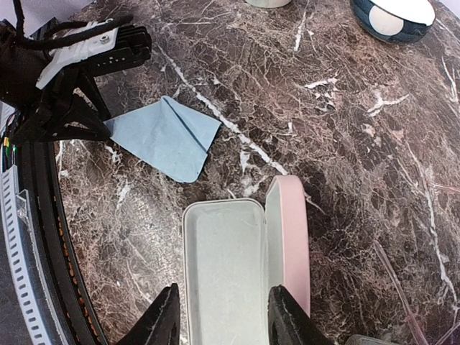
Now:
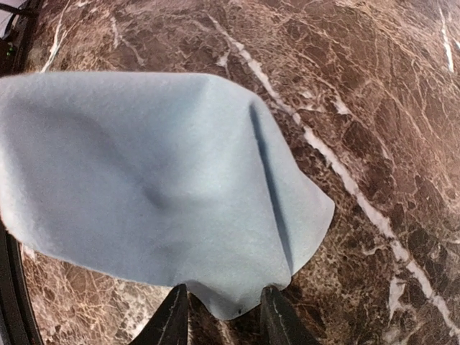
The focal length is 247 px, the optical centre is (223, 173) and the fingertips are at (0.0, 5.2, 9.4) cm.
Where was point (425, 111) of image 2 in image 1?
[266, 75]
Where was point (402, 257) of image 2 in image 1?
[246, 141]
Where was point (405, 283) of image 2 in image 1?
[249, 154]
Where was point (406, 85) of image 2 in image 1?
[256, 64]
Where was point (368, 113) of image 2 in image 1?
[229, 82]
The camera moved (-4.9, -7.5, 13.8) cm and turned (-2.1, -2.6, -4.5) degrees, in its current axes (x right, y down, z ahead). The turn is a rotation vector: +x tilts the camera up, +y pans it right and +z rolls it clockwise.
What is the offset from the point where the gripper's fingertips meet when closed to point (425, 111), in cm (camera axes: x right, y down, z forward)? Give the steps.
Match in image 1: (266, 75)
Lens distortion: too large to triangulate
Depth by eye ≈ 10.5 cm
Right of the camera ≈ 11.5 cm
Down from the camera ≈ -3.5 cm
From the fingertips = (right, down, depth) - fingertips = (11.5, -3.5, 10.5) - (0.0, 5.2, 9.4) = (11.5, -8.7, 1.1) cm
If I closed now, would that point be between the fingertips? no
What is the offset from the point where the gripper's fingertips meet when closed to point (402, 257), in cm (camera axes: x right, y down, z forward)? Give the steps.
Match in image 1: (246, 141)
Lens distortion: too large to triangulate
Depth by eye ≈ 8.9 cm
Right of the camera ≈ 8.4 cm
Down from the camera ≈ 3.9 cm
From the fingertips = (right, down, depth) - fingertips = (8.4, 3.9, 8.9) - (0.0, 5.2, 9.4) = (8.4, -1.3, -0.5) cm
If I closed now, would that point be between the fingertips? no
